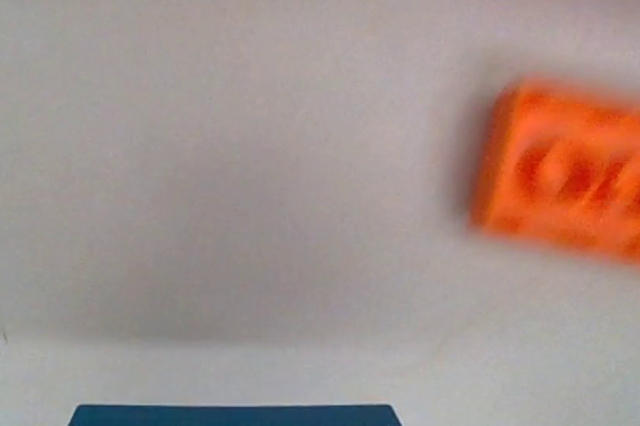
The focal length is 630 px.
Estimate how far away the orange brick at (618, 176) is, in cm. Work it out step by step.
True size ≈ 3.1 cm
Edges: (602, 253), (633, 106)
Apparent size = √((633 - 602)² + (253 - 106)²) = 150 px
Distance from the camera = focal length · true size / apparent size = 630 · 3.1 / 150 = 13.0 cm
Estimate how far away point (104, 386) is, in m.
0.146
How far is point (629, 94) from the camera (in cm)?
13.8
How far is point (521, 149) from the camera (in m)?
0.131
